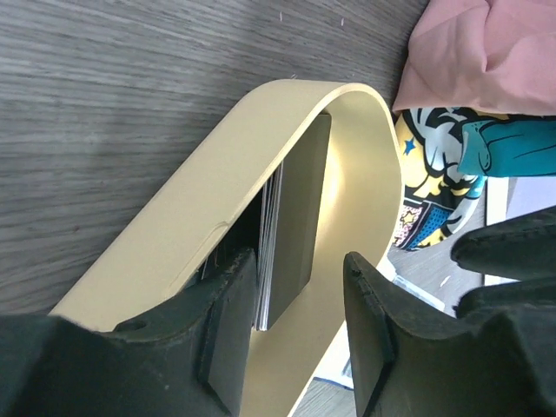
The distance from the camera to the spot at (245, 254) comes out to 133 mm.
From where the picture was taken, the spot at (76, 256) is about 122 mm away.
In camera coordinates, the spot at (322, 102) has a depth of 117 mm.
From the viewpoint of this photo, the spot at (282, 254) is 145 mm away.
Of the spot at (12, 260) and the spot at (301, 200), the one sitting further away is the spot at (301, 200).
